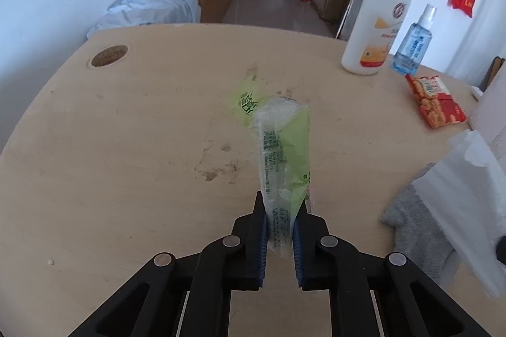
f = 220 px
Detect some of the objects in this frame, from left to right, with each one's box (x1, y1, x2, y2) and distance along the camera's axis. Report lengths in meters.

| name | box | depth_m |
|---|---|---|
| gray cloth | [380, 163, 455, 284] | 0.123 |
| blue spray bottle | [391, 4, 437, 75] | 0.295 |
| red snack packet | [406, 75, 467, 128] | 0.239 |

